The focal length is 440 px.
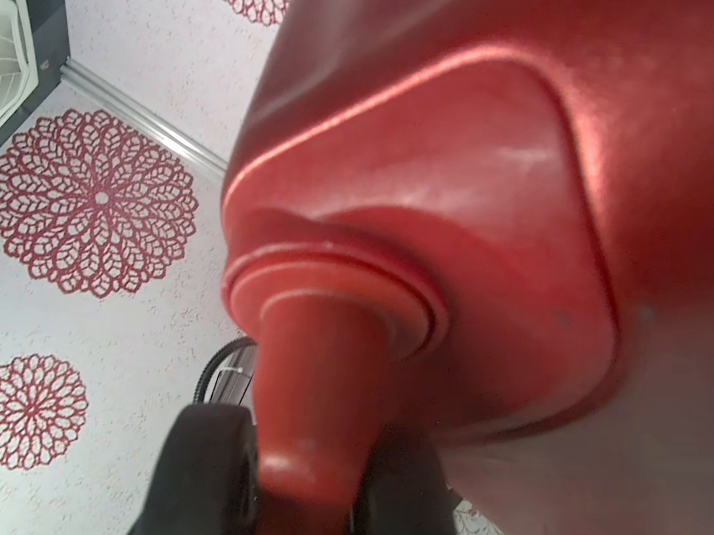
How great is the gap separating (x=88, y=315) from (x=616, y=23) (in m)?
0.863

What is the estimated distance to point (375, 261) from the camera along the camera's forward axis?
74mm

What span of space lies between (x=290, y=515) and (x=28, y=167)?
3.126ft

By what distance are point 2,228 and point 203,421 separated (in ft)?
2.948

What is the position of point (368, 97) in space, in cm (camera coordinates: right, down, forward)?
(0.1, -2.4, 6.7)

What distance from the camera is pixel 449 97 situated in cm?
6.4

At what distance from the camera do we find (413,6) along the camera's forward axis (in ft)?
0.233

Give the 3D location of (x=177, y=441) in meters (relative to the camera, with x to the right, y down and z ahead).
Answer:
(-0.031, 0.028, 0.070)

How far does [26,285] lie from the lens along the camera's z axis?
0.707 meters

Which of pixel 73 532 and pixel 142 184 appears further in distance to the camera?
pixel 142 184

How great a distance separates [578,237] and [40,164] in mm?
969

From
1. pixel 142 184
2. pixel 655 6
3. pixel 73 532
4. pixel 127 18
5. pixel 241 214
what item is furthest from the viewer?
pixel 142 184

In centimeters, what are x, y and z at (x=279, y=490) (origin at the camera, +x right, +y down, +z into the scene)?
(-1.3, 3.5, 7.1)

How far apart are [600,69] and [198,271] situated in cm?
85.4

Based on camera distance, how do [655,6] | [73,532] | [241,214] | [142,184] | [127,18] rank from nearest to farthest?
[655,6] → [241,214] → [73,532] → [127,18] → [142,184]

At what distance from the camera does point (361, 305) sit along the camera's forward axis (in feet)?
0.257

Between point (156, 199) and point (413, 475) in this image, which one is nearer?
point (413, 475)

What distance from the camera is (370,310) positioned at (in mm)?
79

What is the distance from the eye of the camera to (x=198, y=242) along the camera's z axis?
85.4 centimetres

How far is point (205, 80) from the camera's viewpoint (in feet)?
2.481

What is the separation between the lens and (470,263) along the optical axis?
0.249 ft

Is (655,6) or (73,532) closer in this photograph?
(655,6)

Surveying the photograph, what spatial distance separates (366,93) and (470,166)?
0.060 feet
